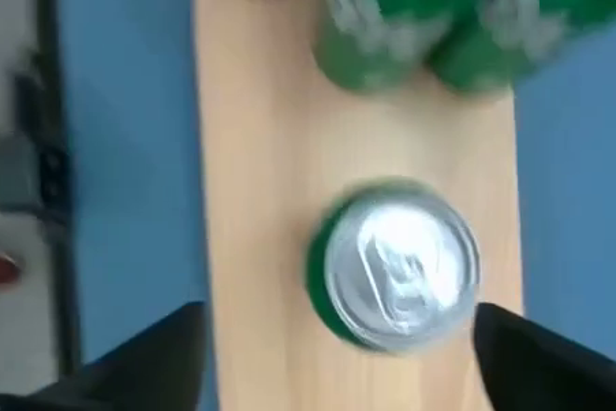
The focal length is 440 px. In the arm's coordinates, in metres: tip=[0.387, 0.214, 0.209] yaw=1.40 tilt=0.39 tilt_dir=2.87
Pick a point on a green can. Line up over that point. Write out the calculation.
Green can: at (391, 266)
Where the gripper would land: (336, 310)
Gap right in the image ~ 0.018 m
Gap up in the image ~ 0.014 m
Image right, in the arm's axes = (cos(yaw), sin(yaw)) = (cos(1.40), sin(1.40)) = (0.170, 0.985)
Image up, in the arm's axes = (-sin(yaw), cos(yaw)) = (-0.985, 0.170)
Move = gap right * image right + gap up * image up = 0.018 * (0.170, 0.985) + 0.014 * (-0.985, 0.170) = (-0.011, 0.020) m
Goal = tip + move = (0.387, 0.214) + (-0.011, 0.020) = (0.376, 0.234) m
Distance to move = sqrt((-0.011)**2 + 0.020**2) = 0.023 m
Lined up before the move (within 0.02 m)? 0.023 >= 0.02, so no
